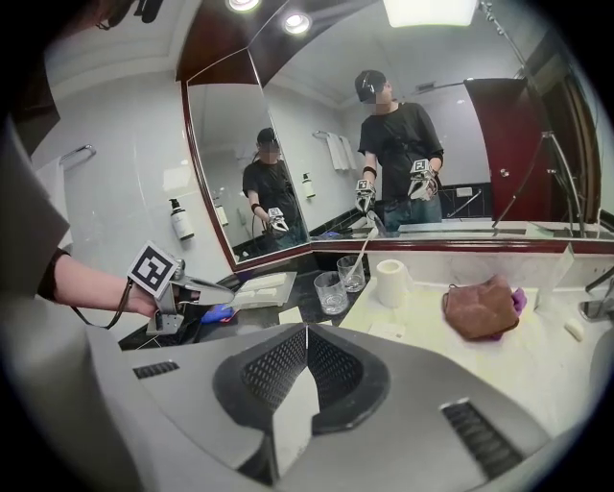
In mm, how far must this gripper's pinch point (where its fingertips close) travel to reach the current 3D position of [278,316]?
362

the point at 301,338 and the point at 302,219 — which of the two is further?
the point at 302,219

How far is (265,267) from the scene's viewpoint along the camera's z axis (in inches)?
24.70

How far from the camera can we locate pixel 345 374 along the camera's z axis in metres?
0.062

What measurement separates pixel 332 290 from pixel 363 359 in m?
0.297

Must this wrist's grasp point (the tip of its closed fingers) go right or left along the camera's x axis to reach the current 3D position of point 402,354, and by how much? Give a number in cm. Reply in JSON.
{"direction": "right", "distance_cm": 5.5}

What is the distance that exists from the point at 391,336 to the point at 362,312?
11.0 cm

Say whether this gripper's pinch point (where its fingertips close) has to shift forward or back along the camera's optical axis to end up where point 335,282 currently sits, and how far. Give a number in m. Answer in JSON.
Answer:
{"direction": "forward", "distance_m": 0.290}

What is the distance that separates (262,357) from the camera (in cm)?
6.1

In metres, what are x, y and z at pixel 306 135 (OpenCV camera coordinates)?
(-0.013, -0.908, 0.986)

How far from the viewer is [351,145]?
1494 millimetres

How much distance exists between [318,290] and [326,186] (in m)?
1.016

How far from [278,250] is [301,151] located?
31.77 inches

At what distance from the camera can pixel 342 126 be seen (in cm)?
138.5

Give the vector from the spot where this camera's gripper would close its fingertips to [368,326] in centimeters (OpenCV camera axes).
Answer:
(14.7, 12.4, 19.0)

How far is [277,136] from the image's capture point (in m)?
0.468

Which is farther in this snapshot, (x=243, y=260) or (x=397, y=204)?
(x=397, y=204)

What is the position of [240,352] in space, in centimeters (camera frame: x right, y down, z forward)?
(-3.4, 5.2, 6.0)

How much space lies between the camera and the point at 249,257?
0.629 meters

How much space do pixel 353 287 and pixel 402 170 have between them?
0.774 meters

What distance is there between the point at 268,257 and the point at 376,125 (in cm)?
100.0

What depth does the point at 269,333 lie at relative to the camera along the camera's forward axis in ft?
0.275

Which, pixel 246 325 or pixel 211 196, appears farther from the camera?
pixel 211 196

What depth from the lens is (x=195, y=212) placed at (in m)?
0.514

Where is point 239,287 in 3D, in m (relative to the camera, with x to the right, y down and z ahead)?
(-0.328, 0.183, 0.639)

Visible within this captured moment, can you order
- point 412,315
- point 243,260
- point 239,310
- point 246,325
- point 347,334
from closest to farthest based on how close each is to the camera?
point 347,334
point 412,315
point 246,325
point 239,310
point 243,260

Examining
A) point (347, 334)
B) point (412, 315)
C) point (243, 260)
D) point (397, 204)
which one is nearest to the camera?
point (347, 334)
